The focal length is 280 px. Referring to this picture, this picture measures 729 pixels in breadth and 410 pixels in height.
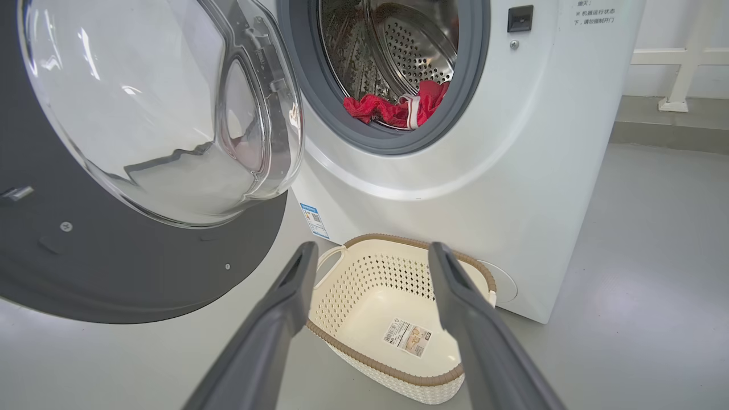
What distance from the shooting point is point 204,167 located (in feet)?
0.919

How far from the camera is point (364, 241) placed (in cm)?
58.9

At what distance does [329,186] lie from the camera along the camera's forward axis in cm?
62.3

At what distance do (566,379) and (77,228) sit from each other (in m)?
0.647

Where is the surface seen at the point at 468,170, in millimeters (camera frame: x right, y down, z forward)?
(153, -84, 407)

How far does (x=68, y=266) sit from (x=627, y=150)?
1.309 m

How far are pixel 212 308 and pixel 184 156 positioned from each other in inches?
23.35

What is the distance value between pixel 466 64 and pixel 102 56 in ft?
1.143

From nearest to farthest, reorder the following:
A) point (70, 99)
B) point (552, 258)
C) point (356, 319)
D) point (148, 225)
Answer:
point (70, 99), point (148, 225), point (552, 258), point (356, 319)

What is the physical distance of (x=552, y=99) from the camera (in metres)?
0.281

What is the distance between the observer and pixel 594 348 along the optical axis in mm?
464

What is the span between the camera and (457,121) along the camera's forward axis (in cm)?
38.2

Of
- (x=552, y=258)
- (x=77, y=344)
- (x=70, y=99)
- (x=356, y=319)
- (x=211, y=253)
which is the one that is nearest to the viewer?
(x=70, y=99)

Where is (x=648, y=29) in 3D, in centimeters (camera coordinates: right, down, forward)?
(94.2, -65.6, 85.2)

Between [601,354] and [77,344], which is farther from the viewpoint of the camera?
[77,344]

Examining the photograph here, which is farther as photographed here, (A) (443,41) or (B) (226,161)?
(A) (443,41)

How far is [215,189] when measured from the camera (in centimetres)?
30.0

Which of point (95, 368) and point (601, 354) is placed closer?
point (601, 354)

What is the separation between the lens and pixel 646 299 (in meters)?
0.506

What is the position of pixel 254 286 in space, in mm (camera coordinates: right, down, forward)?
(-300, 161, 768)

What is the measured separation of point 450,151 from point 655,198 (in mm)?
689

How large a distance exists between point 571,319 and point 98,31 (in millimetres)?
741

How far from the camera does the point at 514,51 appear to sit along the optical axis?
0.290 meters
